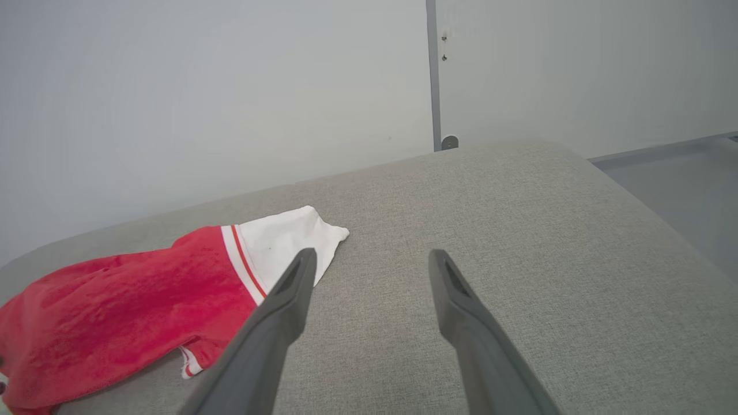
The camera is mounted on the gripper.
1. What's the distance from my viewpoint to point <543, 116>?
72.5 centimeters
2. Point <635, 119> is further than point <622, 245> by how much?
46.6 centimeters
3. How much further from the lens than point <149, 361> is point <358, 52>?
29.3 centimeters
4. Depth estimate for point <60, 278>, please.
30.1 centimeters
